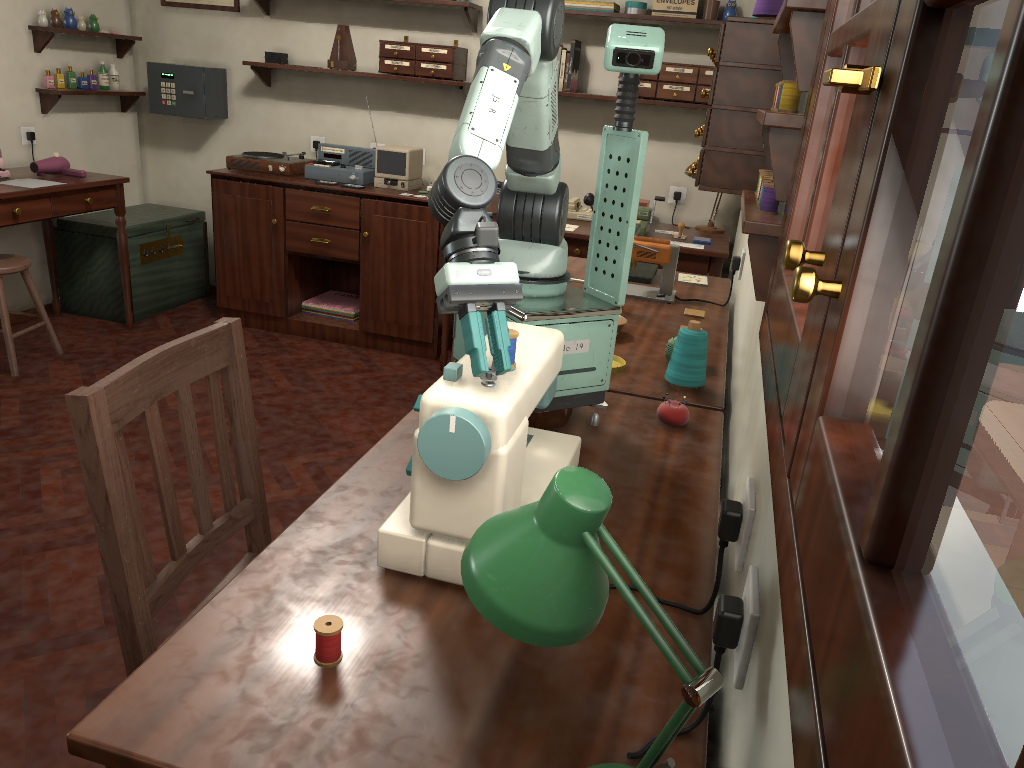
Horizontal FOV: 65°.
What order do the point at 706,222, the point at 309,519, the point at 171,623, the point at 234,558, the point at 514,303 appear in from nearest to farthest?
the point at 514,303
the point at 309,519
the point at 171,623
the point at 234,558
the point at 706,222

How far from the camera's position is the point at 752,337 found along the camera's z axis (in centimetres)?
144.4

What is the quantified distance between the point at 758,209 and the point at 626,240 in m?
0.22

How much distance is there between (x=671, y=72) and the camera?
3.60 meters

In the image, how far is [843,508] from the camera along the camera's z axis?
0.41m

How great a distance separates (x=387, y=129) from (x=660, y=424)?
3.17 m

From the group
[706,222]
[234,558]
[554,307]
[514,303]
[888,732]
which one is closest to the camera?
[888,732]

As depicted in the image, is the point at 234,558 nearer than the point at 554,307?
No

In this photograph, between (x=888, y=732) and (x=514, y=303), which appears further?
(x=514, y=303)

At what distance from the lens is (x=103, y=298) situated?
4148 millimetres

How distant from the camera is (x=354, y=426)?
3.23 meters

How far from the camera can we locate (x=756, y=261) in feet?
3.92

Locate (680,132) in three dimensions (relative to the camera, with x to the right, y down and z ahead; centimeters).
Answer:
(81.2, -121.2, 385.5)

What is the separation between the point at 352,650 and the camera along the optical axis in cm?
88.0

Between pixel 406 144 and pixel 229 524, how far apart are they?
3164 mm

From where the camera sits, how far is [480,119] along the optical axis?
3.295 feet

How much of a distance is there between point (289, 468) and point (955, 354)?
8.970ft

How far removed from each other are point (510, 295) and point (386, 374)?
9.530ft

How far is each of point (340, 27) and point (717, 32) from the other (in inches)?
72.17

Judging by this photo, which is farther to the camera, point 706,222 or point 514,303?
point 706,222

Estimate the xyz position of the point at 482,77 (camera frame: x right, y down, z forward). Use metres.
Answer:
(-0.038, -0.392, 1.024)

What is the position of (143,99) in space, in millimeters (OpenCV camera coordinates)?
(-2091, -1614, 4539)

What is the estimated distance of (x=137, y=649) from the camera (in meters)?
1.20
